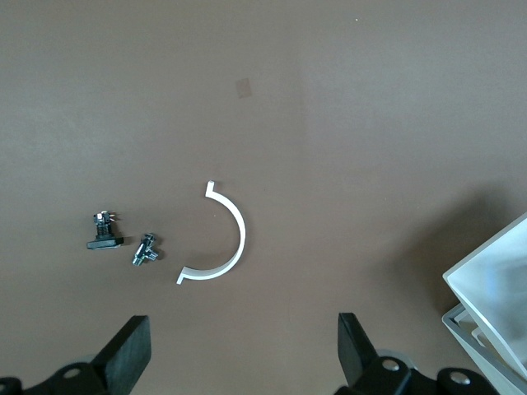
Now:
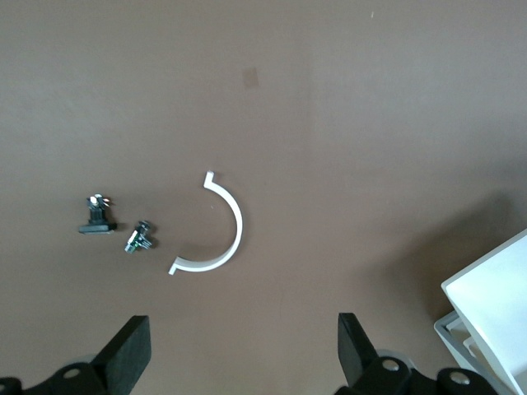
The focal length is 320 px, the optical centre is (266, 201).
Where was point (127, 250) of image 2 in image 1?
[134, 263]
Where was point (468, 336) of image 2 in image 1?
[476, 326]
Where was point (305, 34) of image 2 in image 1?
[294, 42]
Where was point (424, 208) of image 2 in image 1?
[422, 203]
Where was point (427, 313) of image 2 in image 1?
[434, 306]
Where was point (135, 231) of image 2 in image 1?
[141, 244]
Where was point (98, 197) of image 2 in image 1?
[104, 213]
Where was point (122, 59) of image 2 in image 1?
[119, 79]
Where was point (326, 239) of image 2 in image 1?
[328, 240]
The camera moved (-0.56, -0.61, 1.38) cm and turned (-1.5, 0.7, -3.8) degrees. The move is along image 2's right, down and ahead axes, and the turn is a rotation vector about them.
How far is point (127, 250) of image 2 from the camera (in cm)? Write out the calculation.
In image 1: (134, 263)
Lens distortion: small
With the camera's turn undone = (134, 263) rotated by (1.5, -0.7, 3.8) degrees = (126, 246)
Parallax in y = 246 - 250 = -4 px, too small to triangulate
Depth by eye ~ 56.3 cm
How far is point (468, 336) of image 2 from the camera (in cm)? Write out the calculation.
In image 1: (476, 326)
Lens distortion: small
With the camera's turn undone = (476, 326) rotated by (1.5, -0.7, 3.8) degrees = (460, 329)
Parallax in x = 460 - 468 = -8 px, too small to triangulate
Depth by eye ~ 55.5 cm
